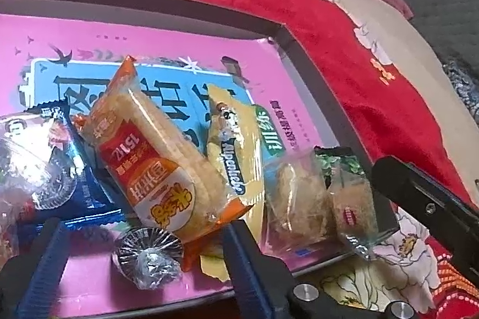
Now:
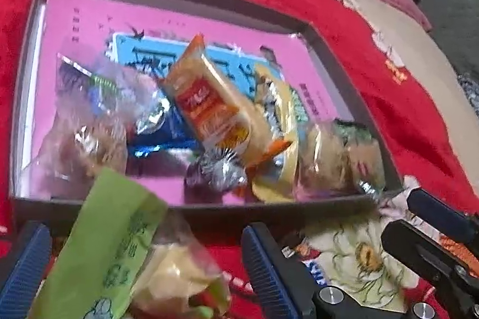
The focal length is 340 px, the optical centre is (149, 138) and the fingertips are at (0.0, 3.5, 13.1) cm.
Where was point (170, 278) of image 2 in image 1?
out of view
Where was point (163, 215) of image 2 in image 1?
out of view
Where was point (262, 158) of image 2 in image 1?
[211, 228]
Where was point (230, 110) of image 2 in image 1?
[166, 166]
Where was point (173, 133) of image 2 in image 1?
[89, 203]
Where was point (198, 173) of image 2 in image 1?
[119, 261]
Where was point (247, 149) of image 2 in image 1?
[190, 220]
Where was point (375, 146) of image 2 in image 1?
[365, 186]
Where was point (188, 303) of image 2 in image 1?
out of view
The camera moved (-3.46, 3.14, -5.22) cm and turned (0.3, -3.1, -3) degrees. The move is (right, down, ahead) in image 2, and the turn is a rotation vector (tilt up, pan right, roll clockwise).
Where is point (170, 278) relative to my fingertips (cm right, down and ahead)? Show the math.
In image 1: out of view, so can't triangulate
Estimated depth ≈ 14.0 cm
Right of the camera ≈ 0.9 cm
Down from the camera ≈ 6.1 cm
From the fingertips = (right, down, depth) - fingertips = (0.9, 6.1, 14.0) - (0.0, 3.5, 13.1) = (0.9, 2.6, 0.9) cm
Between the fingers? no
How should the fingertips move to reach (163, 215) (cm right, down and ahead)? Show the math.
In image 1: out of view, so can't triangulate
Estimated depth ≈ 15.5 cm
Right of the camera = (x - centre x) * depth / focal length = (163 - 149) * 15.5 / 340 = 0.6 cm
Down from the camera = (y - centre y) * depth / focal length = (215 - 138) * 15.5 / 340 = 3.5 cm
From the fingertips = (right, down, depth) - fingertips = (0.6, 3.5, 15.5) - (0.0, 3.5, 13.1) = (0.6, 0.0, 2.4) cm
Between the fingers? no
